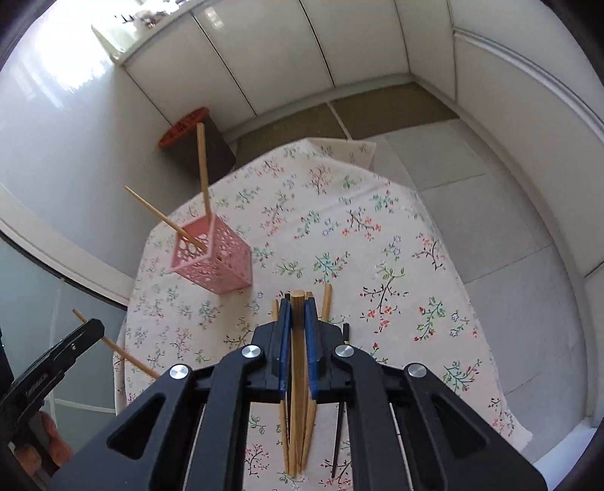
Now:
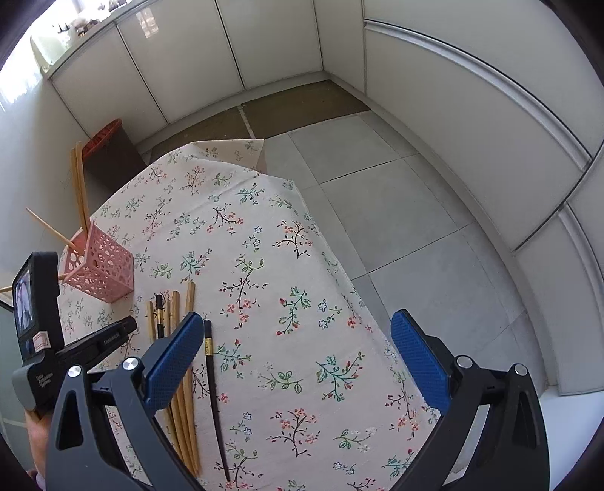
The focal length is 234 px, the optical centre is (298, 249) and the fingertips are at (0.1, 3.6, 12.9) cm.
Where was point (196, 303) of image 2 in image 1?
[333, 306]
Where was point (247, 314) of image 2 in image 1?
[388, 320]
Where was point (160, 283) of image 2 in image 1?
[288, 282]
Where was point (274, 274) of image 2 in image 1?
[414, 283]
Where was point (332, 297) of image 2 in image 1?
[463, 309]
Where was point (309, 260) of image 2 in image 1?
[445, 273]
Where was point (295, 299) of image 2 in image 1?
[432, 308]
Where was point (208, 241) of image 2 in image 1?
[344, 244]
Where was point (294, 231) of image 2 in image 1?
[430, 244]
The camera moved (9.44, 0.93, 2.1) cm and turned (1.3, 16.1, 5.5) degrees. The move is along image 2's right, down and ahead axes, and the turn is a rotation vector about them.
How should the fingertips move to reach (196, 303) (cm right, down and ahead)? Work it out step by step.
In image 1: (333, 306)
Lens distortion: too large to triangulate
Estimated depth ≈ 25.8 cm
Right of the camera ≈ -12.3 cm
Down from the camera ≈ 6.5 cm
Offset = (right, down, depth) - fingertips = (-12.3, 6.5, 25.8) - (0.1, 3.6, 12.9) = (-12.4, 2.9, 12.9) cm
If I closed now, would that point be between the fingertips? no
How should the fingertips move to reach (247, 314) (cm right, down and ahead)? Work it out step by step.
In image 1: (388, 320)
Lens distortion: too large to triangulate
Estimated depth ≈ 24.3 cm
Right of the camera ≈ -5.5 cm
Down from the camera ≈ 7.1 cm
Offset = (right, down, depth) - fingertips = (-5.5, 7.1, 24.3) - (0.1, 3.6, 12.9) = (-5.6, 3.5, 11.4) cm
If I closed now, would that point be between the fingertips? no
